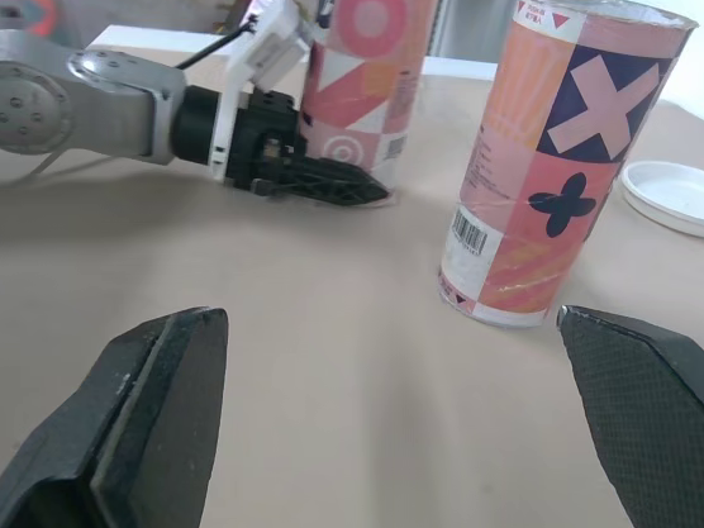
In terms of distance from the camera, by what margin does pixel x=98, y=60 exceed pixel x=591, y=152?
0.096 m
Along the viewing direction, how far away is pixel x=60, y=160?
0.330 m
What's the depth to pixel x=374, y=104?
0.304 m
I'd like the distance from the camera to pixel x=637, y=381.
0.077 m
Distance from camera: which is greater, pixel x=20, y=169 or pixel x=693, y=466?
pixel x=20, y=169
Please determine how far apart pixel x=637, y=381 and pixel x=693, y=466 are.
0.015 m
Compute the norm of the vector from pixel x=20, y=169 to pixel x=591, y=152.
0.329 m
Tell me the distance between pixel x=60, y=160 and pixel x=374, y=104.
0.213 m
